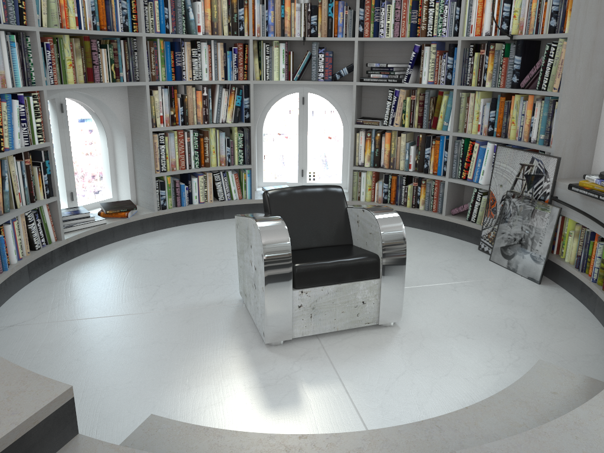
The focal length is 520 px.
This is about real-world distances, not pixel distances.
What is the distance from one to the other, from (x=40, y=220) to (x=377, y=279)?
2.41 metres

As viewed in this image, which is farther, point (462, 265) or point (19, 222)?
point (462, 265)

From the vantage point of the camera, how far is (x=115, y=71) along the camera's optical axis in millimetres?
4139

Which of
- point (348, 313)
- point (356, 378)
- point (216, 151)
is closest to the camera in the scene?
point (356, 378)

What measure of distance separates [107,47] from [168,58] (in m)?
0.54

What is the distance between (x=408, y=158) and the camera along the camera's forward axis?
4686 mm

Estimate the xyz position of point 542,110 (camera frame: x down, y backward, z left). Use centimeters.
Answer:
(-72, -374, -172)

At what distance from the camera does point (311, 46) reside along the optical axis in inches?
195

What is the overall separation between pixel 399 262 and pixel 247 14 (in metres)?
2.80

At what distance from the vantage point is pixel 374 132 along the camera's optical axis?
15.7ft

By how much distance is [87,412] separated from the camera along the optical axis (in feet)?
7.45

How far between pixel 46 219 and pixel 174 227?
1.20 m

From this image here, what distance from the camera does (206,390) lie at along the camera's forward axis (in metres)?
2.43

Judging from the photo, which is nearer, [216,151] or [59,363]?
[59,363]

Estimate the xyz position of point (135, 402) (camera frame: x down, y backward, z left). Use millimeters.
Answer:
(856, -2335, 744)

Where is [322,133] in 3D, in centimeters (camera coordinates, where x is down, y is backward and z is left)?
(-457, -3070, -119)

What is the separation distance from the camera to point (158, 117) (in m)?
4.43

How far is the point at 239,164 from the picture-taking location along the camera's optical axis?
16.1 ft

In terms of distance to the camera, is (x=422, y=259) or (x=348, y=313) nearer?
(x=348, y=313)

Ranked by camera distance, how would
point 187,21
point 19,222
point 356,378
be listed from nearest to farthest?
point 356,378
point 19,222
point 187,21

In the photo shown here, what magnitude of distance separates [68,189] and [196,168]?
176 inches

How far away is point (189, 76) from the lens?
14.9ft

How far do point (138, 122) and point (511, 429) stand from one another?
146 inches
